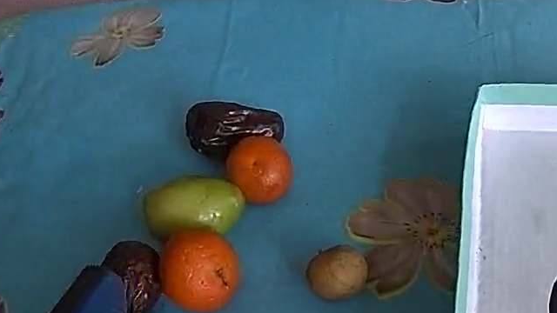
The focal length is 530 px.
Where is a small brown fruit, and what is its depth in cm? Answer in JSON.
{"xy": [338, 271], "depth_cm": 22.7}
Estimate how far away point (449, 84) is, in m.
0.327
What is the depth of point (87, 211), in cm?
29.6
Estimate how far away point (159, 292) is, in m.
0.240
